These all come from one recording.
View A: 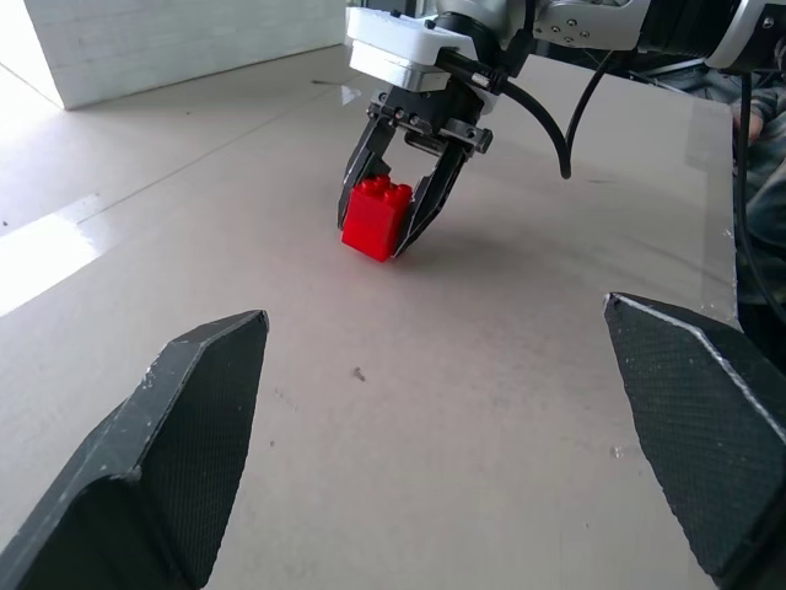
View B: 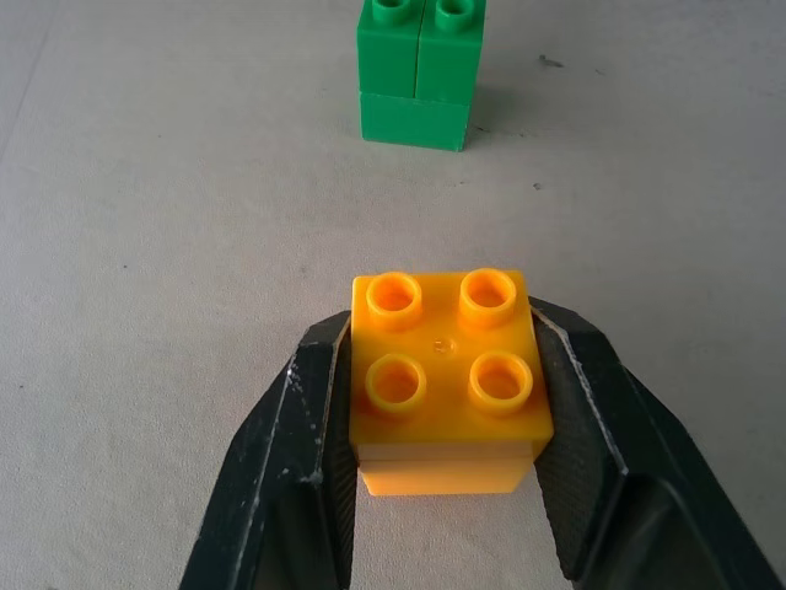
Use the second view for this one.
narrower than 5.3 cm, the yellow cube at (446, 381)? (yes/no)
Yes.

